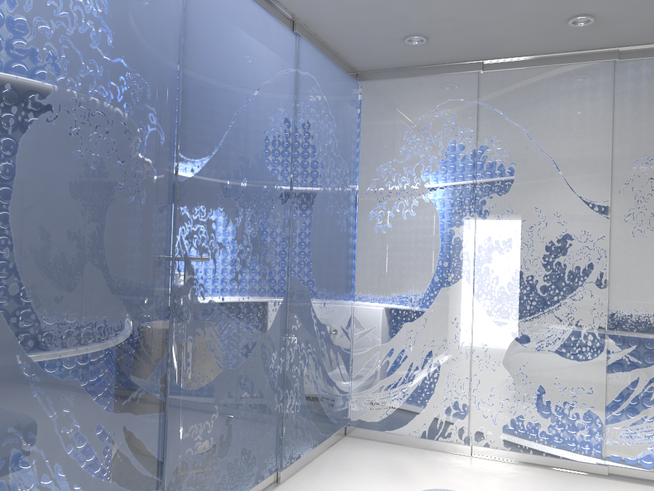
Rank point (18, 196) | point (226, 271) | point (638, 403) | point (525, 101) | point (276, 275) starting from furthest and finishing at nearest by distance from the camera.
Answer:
point (525, 101) → point (638, 403) → point (276, 275) → point (226, 271) → point (18, 196)

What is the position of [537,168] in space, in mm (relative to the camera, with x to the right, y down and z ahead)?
(1423, -520, 3938)

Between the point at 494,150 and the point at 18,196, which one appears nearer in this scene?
the point at 18,196

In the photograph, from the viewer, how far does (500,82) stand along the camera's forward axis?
159 inches

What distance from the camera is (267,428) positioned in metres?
3.33

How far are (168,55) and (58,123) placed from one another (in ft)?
2.26

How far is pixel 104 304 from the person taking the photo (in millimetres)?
2183

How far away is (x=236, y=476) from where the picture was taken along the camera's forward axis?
9.94 ft

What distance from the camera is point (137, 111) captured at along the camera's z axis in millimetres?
2318

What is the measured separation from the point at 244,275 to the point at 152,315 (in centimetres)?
69

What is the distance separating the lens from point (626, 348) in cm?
372

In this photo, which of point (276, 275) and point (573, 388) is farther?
point (573, 388)

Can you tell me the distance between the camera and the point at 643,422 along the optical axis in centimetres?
367

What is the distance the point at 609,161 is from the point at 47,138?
10.9ft

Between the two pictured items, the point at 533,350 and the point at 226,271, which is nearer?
the point at 226,271

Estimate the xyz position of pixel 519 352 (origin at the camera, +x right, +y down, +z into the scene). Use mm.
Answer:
(1305, 726, 3946)

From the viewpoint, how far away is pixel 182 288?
2.58 meters

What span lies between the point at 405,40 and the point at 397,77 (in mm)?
599

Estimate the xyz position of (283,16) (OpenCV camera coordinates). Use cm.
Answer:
(-25, -132, 337)

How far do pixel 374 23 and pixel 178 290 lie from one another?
2025 mm

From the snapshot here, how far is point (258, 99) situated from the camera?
3.14 m

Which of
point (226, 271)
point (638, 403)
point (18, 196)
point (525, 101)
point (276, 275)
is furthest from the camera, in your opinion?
point (525, 101)

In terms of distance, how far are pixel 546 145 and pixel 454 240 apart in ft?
2.89
